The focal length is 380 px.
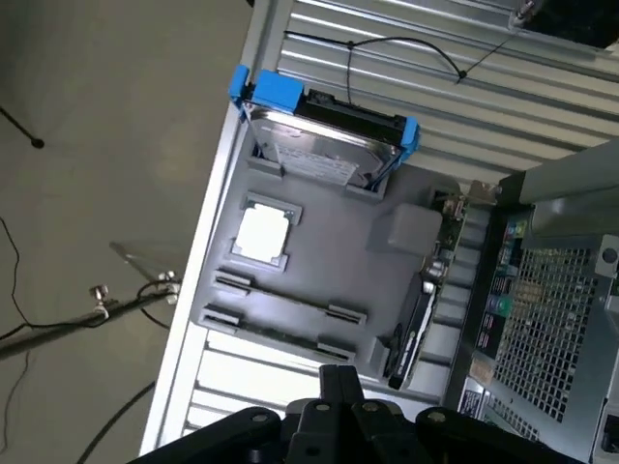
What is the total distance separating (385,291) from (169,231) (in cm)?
99.7

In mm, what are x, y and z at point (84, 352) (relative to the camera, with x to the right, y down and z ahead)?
(-727, 376, 1223)

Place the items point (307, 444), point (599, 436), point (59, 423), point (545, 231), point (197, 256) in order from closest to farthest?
point (307, 444), point (599, 436), point (545, 231), point (197, 256), point (59, 423)

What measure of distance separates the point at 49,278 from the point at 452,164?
51.48 inches

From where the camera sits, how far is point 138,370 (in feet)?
3.991

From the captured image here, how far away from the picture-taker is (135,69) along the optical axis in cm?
124.5

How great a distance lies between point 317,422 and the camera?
100 millimetres

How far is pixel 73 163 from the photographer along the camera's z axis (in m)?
1.233

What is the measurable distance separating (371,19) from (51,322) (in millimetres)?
1313

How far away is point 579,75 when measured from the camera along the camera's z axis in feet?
1.247

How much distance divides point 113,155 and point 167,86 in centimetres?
28.6

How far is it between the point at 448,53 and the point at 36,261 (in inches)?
53.21

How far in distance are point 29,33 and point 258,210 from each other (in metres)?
1.420

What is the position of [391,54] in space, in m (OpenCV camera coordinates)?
(0.084, -0.185, 0.383)

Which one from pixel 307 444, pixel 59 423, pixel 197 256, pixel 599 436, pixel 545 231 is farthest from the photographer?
pixel 59 423

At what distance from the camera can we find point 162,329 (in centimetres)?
121.8

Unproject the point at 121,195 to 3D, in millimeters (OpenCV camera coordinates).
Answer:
(-607, -132, 1226)

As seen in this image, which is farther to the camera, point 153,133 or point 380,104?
point 153,133

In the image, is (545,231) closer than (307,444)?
No

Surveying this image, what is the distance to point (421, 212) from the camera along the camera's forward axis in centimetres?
23.0

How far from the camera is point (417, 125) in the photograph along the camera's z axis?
0.706ft

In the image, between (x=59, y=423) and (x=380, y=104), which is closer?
(x=380, y=104)

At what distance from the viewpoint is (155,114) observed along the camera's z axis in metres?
1.237
